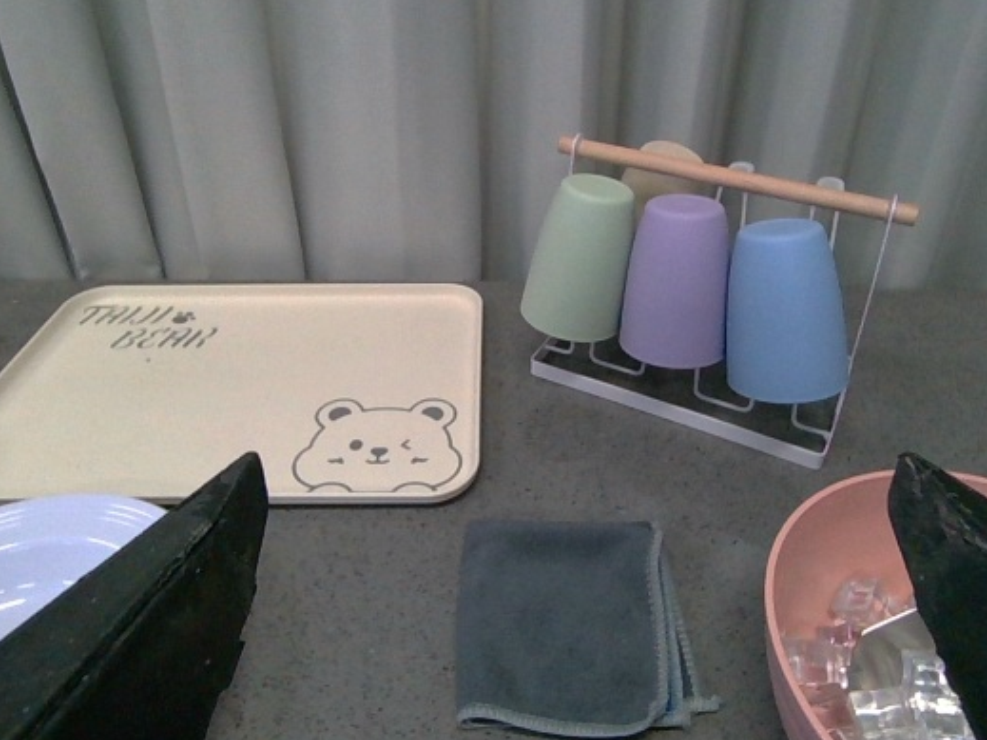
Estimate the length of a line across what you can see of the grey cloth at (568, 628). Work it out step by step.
Actual span: about 12.1 cm
Edge pixels: (456, 626), (685, 632)
Apparent span = sqrt((685 - 456)^2 + (632 - 626)^2) = 229 px
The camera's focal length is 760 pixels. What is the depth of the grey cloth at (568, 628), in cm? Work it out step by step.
Depth = focal length * actual span / apparent span = 760 * 12.1 / 229 = 40.2 cm
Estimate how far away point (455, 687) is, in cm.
38.3
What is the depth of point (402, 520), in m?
0.480
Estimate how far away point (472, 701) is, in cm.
36.9
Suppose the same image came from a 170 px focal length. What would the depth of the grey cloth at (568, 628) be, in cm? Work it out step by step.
Depth = focal length * actual span / apparent span = 170 * 12.1 / 229 = 9.0 cm
